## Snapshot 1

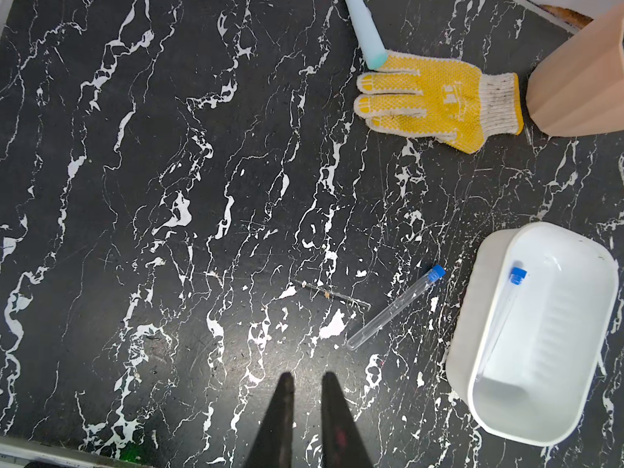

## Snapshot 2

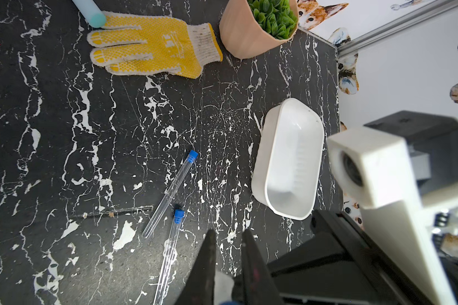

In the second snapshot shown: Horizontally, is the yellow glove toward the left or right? Left
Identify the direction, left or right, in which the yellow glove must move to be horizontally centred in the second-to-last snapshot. Left
